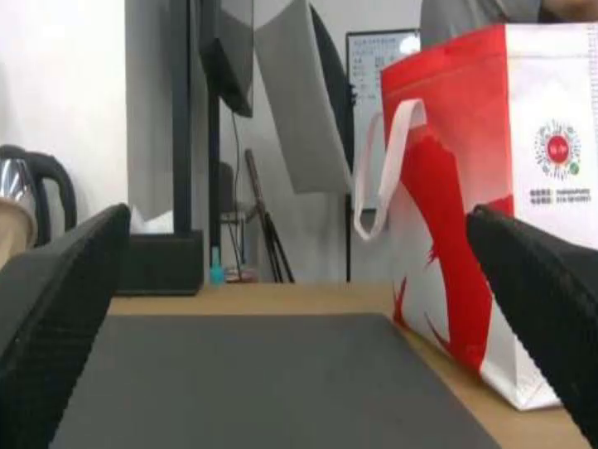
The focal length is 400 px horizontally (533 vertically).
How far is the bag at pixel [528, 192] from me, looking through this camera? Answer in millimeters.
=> 411 millimeters
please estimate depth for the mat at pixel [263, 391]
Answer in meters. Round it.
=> 0.44 meters
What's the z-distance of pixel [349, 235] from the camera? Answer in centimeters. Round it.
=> 285 centimeters
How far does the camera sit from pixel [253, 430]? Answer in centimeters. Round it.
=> 37 centimeters
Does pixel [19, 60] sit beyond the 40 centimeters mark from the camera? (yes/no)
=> yes
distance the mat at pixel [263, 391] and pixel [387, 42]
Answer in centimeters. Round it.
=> 256 centimeters
